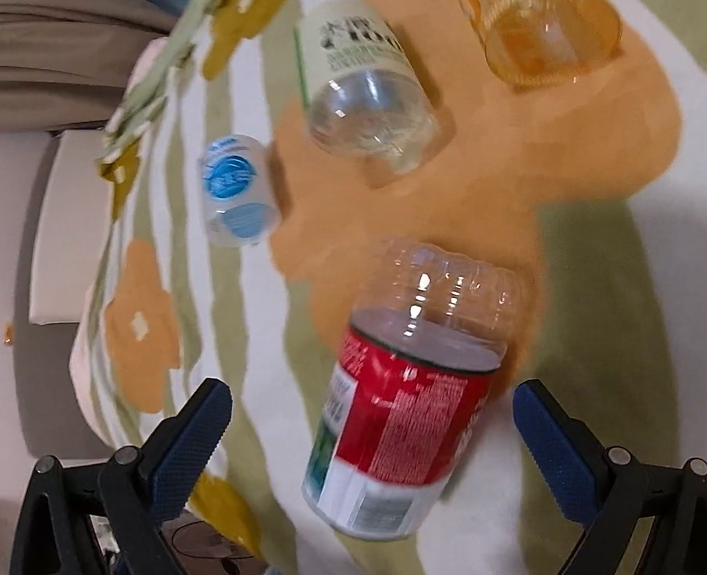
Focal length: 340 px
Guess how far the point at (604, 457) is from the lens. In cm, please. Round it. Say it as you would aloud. six centimetres
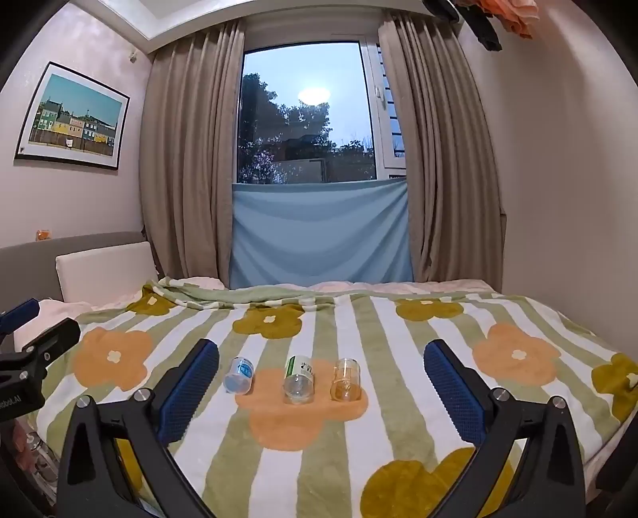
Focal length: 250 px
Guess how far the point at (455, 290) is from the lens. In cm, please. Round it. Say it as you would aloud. one hundred two centimetres
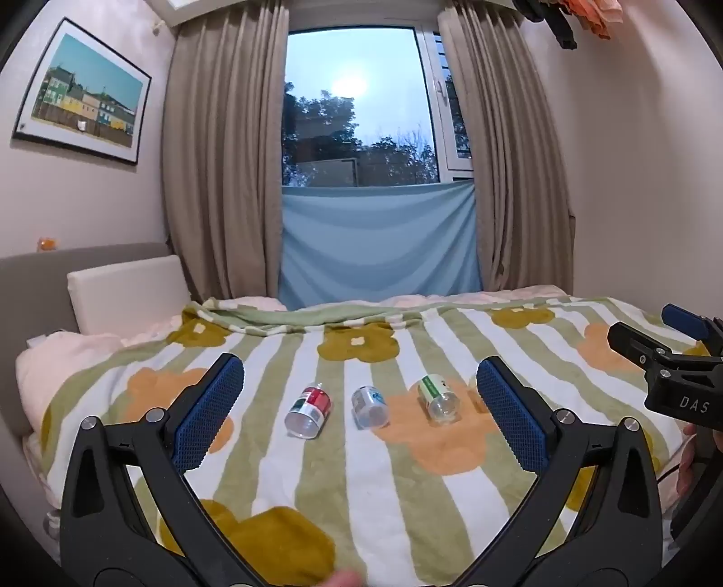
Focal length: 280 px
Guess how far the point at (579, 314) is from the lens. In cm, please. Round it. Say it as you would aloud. sixty-nine centimetres
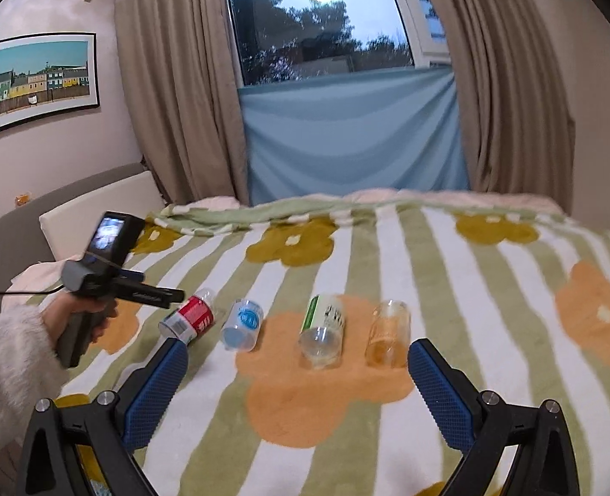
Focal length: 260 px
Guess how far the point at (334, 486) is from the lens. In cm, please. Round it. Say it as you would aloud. eighteen centimetres
